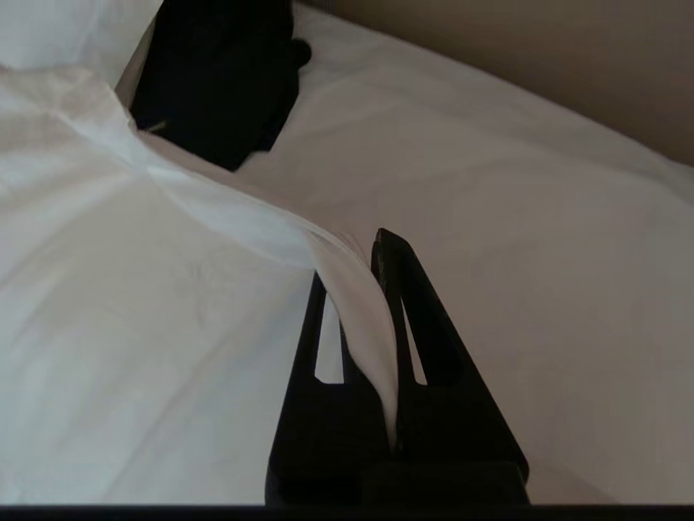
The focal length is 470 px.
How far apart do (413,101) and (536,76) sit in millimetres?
153

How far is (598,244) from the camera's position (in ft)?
1.461

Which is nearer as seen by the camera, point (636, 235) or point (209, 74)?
point (636, 235)

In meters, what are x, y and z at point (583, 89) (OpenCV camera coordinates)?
(0.277, -0.201, 0.548)

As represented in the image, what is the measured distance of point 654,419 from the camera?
15.37 inches

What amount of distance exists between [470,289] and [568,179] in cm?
15.2

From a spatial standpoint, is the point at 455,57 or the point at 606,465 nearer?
the point at 606,465

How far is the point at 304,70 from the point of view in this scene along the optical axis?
25.76 inches

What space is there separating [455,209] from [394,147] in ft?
0.380

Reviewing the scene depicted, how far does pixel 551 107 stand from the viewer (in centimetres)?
53.6

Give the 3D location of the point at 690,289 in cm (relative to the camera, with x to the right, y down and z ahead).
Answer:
(30.3, 2.5, 41.4)

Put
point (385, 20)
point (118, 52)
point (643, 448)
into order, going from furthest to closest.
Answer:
point (385, 20) > point (118, 52) > point (643, 448)

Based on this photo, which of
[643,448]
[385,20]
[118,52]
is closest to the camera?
[643,448]

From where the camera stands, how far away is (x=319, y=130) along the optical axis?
596mm

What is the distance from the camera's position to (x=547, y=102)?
0.542 meters

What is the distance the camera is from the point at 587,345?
420mm

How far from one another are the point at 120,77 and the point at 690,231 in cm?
63.8

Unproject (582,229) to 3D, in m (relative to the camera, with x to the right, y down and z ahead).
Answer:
(0.227, -0.030, 0.454)

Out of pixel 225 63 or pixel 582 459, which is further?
pixel 225 63

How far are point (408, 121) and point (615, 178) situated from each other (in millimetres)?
236

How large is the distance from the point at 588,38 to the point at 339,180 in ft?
1.027

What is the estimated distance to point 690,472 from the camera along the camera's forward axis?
1.231ft

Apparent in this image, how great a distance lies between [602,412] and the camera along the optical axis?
0.400 meters
